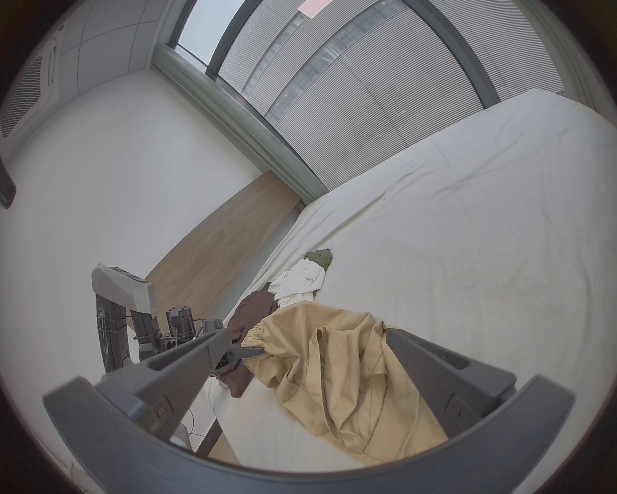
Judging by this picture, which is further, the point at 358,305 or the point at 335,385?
the point at 358,305

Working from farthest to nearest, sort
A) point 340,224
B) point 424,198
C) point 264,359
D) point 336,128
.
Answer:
1. point 336,128
2. point 340,224
3. point 424,198
4. point 264,359

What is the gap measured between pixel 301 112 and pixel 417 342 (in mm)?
1487

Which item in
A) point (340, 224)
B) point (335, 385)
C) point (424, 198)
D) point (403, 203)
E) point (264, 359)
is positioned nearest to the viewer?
point (335, 385)

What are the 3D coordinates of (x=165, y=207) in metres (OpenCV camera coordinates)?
(-0.899, -0.251, 0.840)

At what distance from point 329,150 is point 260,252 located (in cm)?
95.3

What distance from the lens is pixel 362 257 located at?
435 mm

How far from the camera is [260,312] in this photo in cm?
52.2

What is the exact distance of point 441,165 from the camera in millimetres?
440

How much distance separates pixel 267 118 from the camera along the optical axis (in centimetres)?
119.3

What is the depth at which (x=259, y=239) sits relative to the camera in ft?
3.719

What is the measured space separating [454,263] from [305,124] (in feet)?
4.499

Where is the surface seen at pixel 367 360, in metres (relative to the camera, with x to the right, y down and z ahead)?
(0.079, 0.150, 0.190)

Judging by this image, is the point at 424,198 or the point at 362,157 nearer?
the point at 424,198

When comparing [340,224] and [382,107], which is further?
[382,107]

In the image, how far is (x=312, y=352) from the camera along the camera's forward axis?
24.0cm

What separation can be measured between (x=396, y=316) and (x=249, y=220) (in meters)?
1.087

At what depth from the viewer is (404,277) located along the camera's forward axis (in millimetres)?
296

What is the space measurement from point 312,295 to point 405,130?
3.890ft

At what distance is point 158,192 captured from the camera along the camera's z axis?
82.1 centimetres

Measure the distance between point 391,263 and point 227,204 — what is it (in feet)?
3.556

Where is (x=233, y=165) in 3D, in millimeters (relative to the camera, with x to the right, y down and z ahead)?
(-630, -699, 1255)

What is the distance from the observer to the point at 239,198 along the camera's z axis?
3.701 ft
